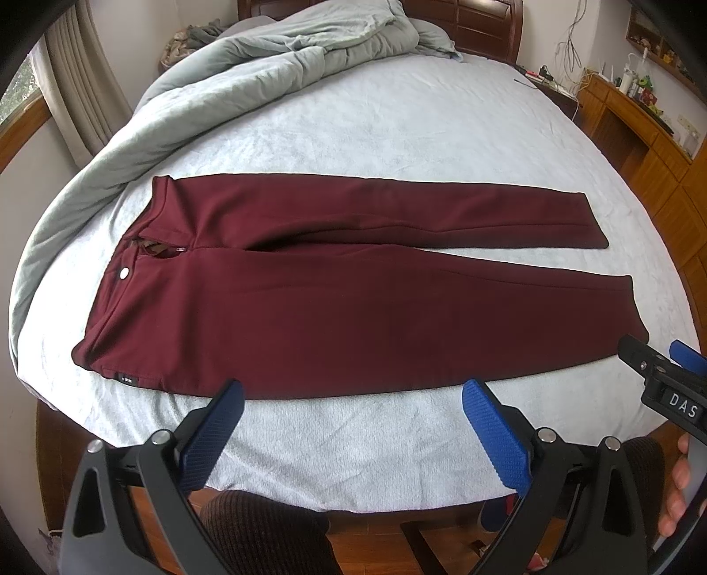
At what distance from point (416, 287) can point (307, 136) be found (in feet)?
1.409

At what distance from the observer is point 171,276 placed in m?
0.309

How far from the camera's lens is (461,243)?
1.148 feet

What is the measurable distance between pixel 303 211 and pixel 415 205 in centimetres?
16.8

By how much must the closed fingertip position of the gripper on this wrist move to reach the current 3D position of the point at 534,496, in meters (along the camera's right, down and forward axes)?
(0.046, 0.014, -0.087)

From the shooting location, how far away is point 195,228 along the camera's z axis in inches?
13.76

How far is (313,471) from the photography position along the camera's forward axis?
230 millimetres

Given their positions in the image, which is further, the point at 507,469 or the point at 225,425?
the point at 225,425

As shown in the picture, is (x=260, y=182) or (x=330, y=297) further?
(x=260, y=182)

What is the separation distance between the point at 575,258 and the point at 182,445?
51.6cm

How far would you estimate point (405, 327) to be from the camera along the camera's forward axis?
290 mm

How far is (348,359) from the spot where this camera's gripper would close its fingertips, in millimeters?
145

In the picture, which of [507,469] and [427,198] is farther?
[427,198]

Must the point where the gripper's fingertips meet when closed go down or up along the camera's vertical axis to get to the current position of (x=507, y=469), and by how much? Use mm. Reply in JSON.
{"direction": "down", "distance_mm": 21}

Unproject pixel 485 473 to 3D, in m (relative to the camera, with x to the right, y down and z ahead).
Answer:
(0.141, 0.181, 0.220)

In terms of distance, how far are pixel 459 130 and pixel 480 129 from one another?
0.234ft

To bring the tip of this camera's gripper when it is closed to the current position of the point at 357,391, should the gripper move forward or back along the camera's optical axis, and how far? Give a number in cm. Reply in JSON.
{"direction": "forward", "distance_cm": 13.2}

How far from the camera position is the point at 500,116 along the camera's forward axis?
0.584 m

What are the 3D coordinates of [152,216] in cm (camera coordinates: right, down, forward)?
(-34.6, -14.5, 36.3)

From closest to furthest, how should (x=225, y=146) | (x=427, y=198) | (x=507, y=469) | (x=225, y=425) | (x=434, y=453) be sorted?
(x=507, y=469) → (x=225, y=425) → (x=434, y=453) → (x=427, y=198) → (x=225, y=146)

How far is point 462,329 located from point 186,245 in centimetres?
37.8

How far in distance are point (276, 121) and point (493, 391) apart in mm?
707

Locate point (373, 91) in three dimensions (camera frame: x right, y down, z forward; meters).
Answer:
(0.063, -0.636, 0.648)

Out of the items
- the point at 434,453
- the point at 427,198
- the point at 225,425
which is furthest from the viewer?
the point at 427,198

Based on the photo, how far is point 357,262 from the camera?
0.327 meters

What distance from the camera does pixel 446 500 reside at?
0.214m

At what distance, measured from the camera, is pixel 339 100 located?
0.614 meters
